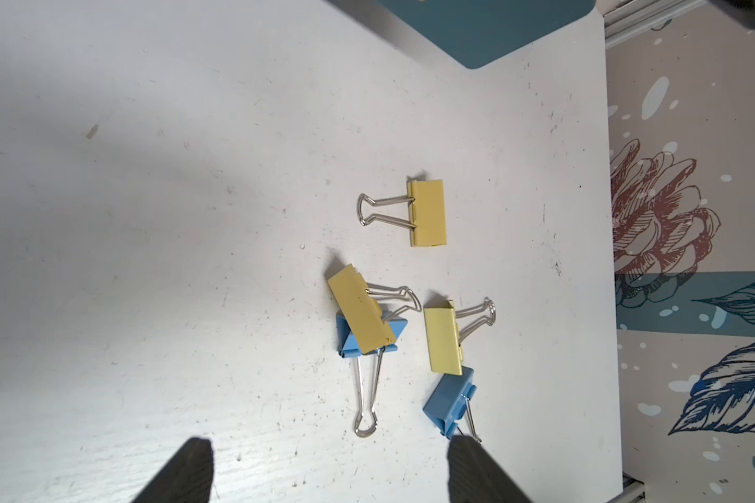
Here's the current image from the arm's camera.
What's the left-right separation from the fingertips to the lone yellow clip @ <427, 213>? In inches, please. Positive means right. 3.1
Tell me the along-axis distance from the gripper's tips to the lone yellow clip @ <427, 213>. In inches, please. 8.2
